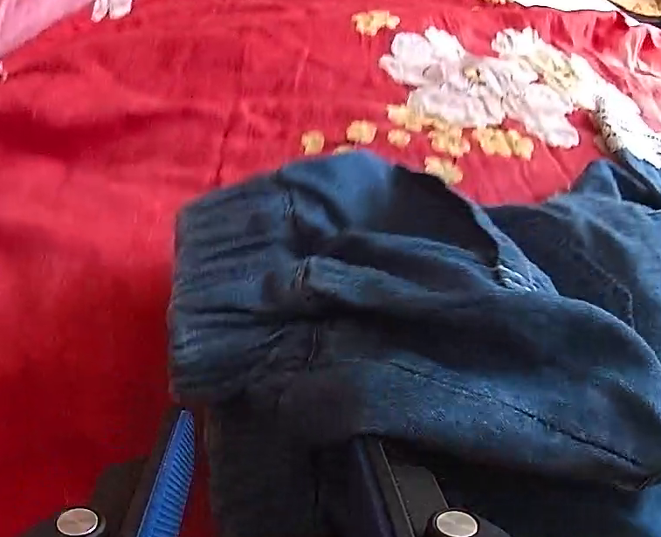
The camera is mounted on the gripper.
**i need the depth for the surface at <79, 487>
(Unit: inches) Answer in JSON.**
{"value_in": 5.8}

**Could you estimate how far the surface at <420, 273> is from the camera (inches)? Answer in JSON.**
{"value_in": 5.5}

**How much is the distance from the blue jeans seen at <483, 331> to the surface at <406, 488> (inches)? Answer in JSON.**
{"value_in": 2.0}

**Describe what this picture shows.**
A gripper with blue-lined jaws is at a dark blue garment with a gathered waistband, lying on a red cloth decorated with white and yellow flowers.

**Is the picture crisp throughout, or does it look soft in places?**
It looks somewhat soft and blurry in places.

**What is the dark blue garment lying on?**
It is lying on a red cloth with a floral design.

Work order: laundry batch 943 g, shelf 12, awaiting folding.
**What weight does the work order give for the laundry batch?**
943 g

**Find the depth of the red floral bedspread seen at <134, 129>. (Unit: inches) Answer in JSON.**
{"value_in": 11.8}

